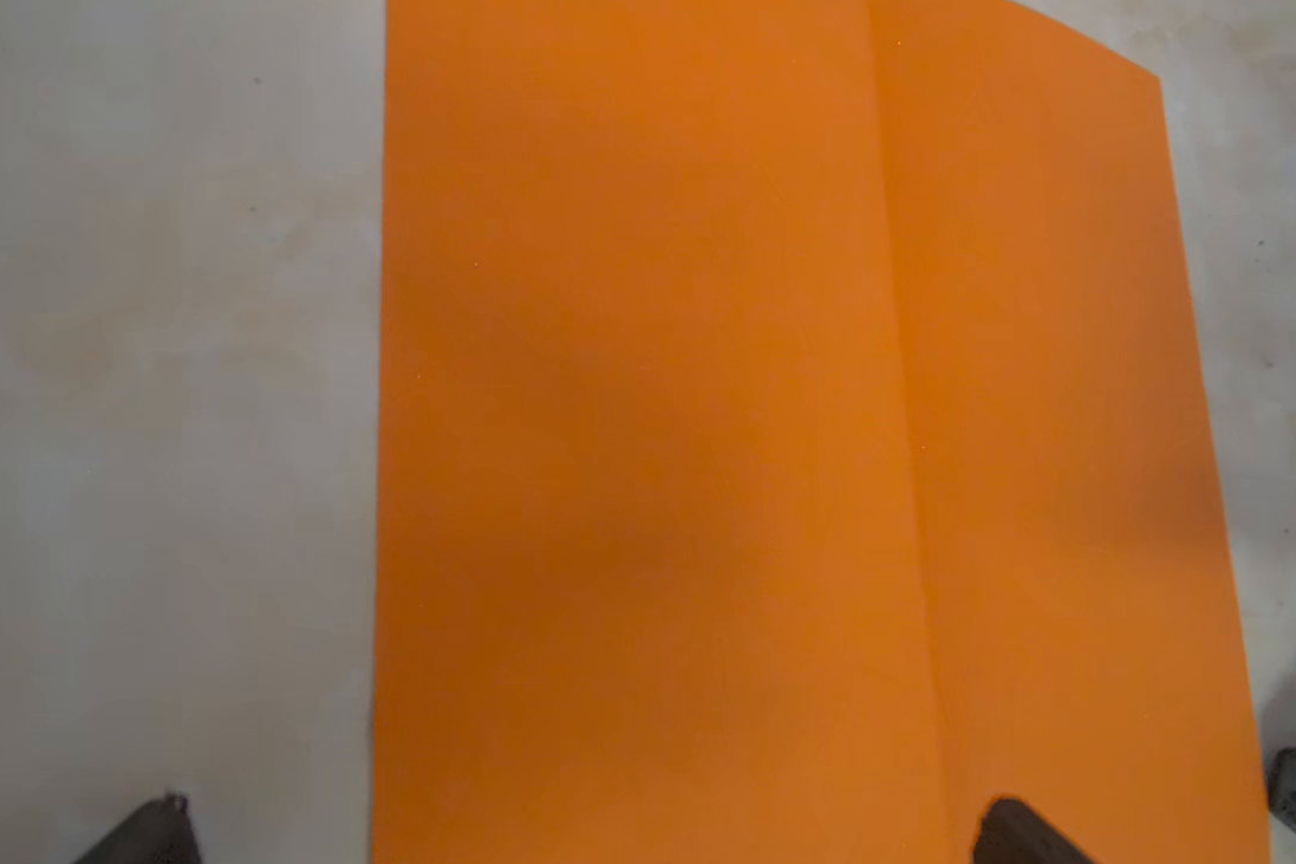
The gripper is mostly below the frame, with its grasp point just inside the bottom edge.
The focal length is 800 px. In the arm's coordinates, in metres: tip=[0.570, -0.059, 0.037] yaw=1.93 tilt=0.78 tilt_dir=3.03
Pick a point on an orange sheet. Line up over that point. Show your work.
Orange sheet: at (743, 207)
Where the gripper would land: (524, 803)
Error right in the picture: about 0.041 m
Error up in the picture: about 0.092 m
Picture right, in the arm's axes = (cos(yaw), sin(yaw)) = (cos(1.93), sin(1.93)) = (-0.352, 0.936)
Picture up, in the arm's axes = (-sin(yaw), cos(yaw)) = (-0.936, -0.352)
Move = error right * picture right + error up * picture up = 0.041 * (-0.352, 0.936) + 0.092 * (-0.936, -0.352) = (-0.101, 0.006) m
Goal = tip + move = (0.570, -0.059) + (-0.101, 0.006) = (0.469, -0.053) m
Length of the move = sqrt((-0.101)^2 + 0.006^2) = 0.101 m
Already lined up (within 0.02 m)? 0.101 >= 0.02, so no
